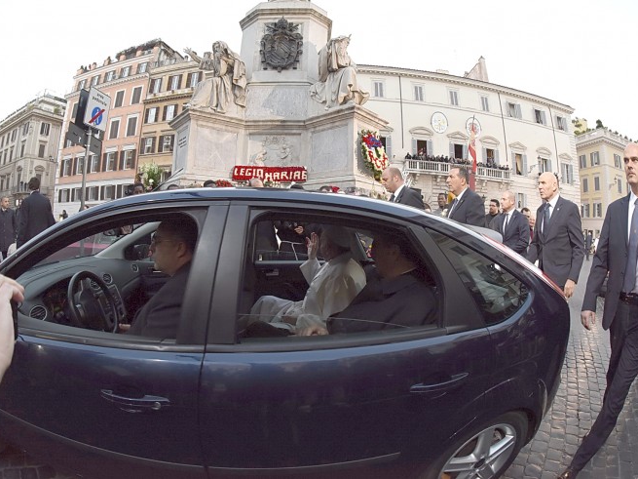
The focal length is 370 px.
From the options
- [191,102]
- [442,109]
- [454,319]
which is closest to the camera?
[454,319]

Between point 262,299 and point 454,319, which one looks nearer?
point 454,319

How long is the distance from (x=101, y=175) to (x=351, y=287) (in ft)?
173

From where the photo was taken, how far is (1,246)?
892 cm

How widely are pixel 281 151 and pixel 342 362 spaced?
32.7 feet

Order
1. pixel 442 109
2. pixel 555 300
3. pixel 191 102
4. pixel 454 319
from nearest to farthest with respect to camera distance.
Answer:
1. pixel 454 319
2. pixel 555 300
3. pixel 191 102
4. pixel 442 109

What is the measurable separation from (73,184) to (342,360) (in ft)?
188

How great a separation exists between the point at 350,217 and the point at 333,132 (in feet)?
29.9

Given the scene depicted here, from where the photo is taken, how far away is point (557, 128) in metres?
45.3

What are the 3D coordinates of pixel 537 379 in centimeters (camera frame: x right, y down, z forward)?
(100, 64, 171)

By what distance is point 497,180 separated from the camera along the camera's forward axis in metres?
38.2

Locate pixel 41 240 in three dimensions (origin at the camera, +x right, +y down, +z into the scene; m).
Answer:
(-1.30, 0.00, 1.68)

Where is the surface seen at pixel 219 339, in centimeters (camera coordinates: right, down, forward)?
(-38, 38, 139)

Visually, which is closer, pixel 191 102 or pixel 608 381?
pixel 608 381

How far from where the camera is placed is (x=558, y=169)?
144 feet

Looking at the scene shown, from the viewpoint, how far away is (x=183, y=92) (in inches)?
1738

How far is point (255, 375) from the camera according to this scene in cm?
134

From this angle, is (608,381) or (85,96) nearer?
(608,381)

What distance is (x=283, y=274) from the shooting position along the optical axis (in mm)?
3454

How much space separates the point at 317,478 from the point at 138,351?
84 cm

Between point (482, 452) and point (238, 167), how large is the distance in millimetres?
9303

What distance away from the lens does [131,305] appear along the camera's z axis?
2897 mm

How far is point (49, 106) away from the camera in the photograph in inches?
2424
